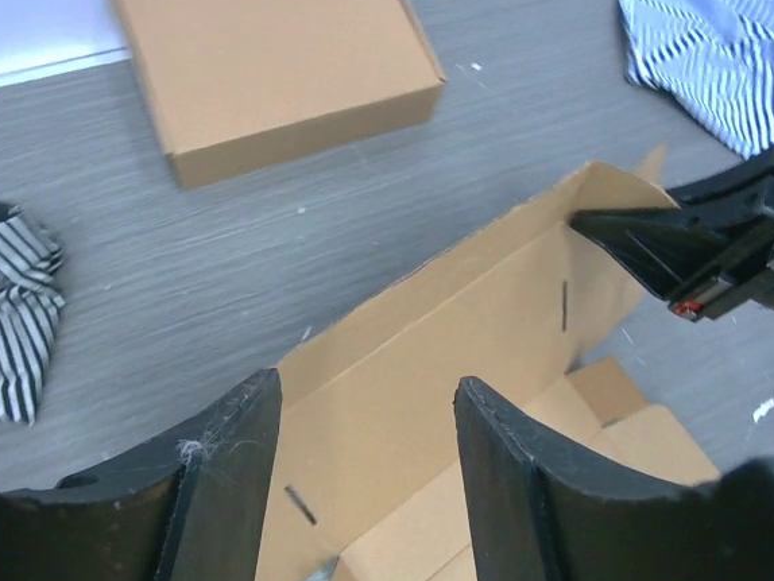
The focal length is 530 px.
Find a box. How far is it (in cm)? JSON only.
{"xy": [259, 78], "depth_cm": 46.5}
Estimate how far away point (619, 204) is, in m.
0.328
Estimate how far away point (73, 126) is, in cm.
49.4
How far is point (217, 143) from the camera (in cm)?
44.3
